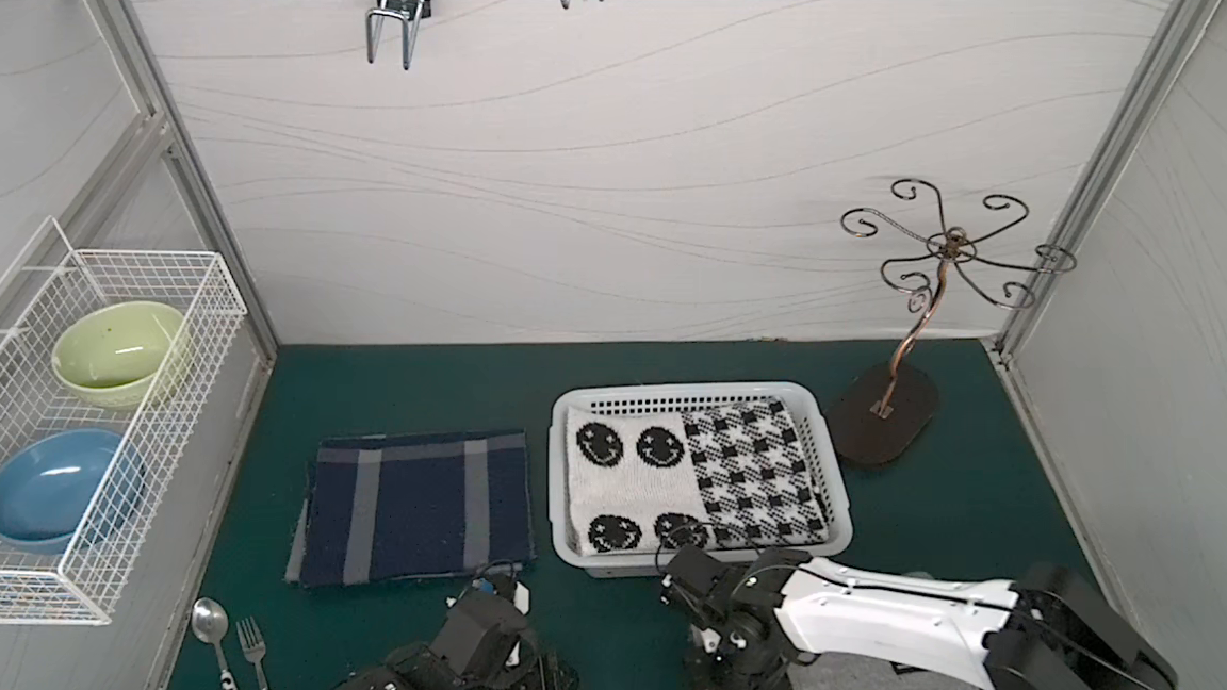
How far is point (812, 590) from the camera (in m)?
0.605
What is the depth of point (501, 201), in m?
1.066
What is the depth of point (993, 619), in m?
0.498
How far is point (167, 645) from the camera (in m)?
0.972
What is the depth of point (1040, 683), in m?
0.464
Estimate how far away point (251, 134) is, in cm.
97.8
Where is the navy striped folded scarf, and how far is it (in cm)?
(375, 507), 101.3 cm
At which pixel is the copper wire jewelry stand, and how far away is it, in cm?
(882, 414), 112.4 cm
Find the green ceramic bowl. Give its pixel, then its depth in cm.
(112, 355), 74.6 cm
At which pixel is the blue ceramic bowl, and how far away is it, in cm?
(53, 491), 66.9 cm
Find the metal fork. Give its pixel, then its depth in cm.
(251, 642), 91.9 cm
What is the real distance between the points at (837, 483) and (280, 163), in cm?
81.5
